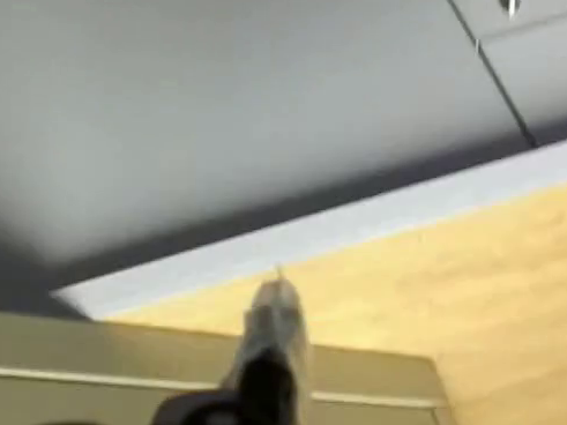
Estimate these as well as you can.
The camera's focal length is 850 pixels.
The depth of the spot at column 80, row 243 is 0.528 m.
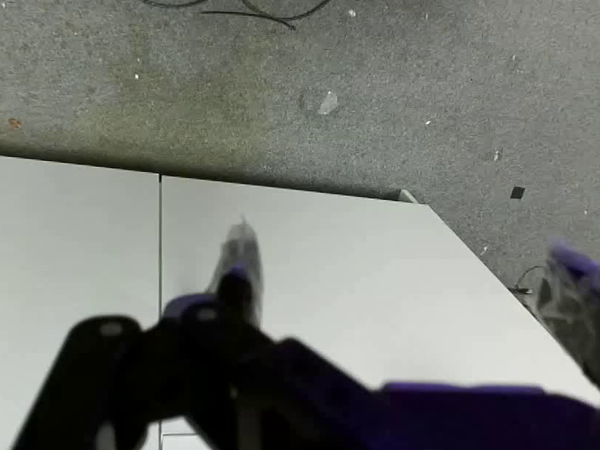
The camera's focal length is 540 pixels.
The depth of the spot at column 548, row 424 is 0.091 m.
